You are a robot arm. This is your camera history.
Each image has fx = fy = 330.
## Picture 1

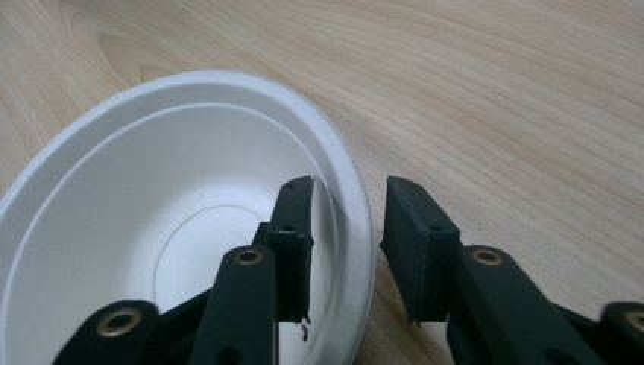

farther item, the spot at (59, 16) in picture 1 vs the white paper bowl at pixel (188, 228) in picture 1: spot at (59, 16) in picture 1
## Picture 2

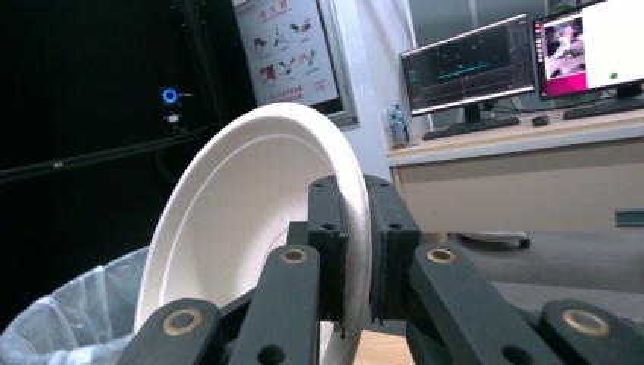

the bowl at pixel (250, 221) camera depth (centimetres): 20
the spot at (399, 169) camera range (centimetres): 155
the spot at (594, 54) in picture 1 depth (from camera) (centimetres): 14
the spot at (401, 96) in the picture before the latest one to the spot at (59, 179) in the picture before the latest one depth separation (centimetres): 3
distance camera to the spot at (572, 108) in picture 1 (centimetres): 14
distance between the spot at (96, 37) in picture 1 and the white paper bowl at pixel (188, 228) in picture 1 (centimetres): 17
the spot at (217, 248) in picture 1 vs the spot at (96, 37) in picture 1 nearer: spot at (217, 248) in picture 1
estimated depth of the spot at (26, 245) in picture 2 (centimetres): 108
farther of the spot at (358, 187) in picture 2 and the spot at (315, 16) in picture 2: spot at (315, 16) in picture 2
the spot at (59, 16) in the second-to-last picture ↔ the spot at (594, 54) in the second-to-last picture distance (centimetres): 34
